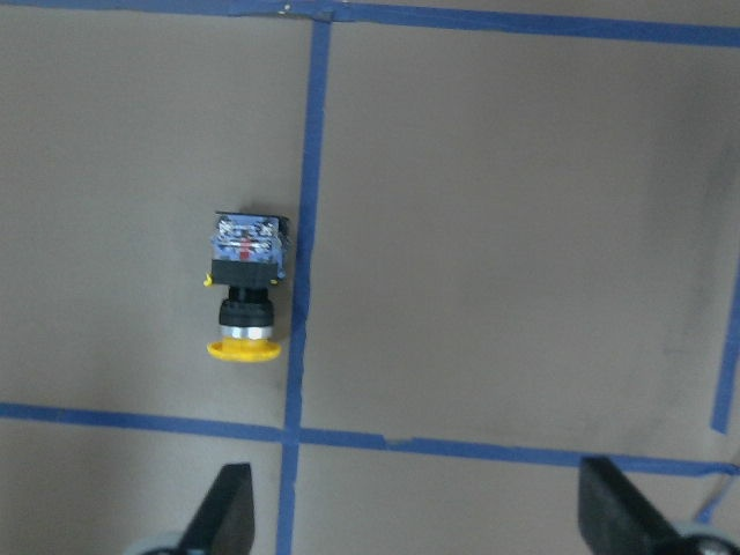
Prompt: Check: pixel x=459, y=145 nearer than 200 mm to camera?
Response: no

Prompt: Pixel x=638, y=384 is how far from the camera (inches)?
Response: approx. 13.2 in

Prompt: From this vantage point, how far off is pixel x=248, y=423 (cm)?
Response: approx. 34.7 cm

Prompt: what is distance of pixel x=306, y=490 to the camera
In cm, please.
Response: approx. 35.4 cm

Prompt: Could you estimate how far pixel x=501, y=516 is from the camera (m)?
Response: approx. 0.353 m

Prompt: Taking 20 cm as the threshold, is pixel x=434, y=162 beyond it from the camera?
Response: yes

